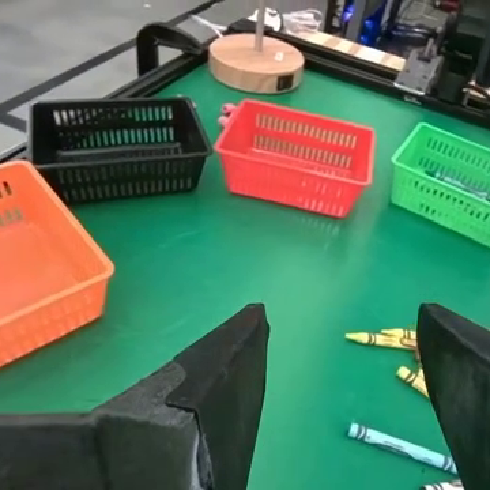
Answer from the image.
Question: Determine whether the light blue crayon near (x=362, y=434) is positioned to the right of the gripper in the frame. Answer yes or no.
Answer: Yes.

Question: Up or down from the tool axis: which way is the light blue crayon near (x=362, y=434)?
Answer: Down.

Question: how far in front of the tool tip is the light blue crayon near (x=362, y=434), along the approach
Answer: 14.0 cm.

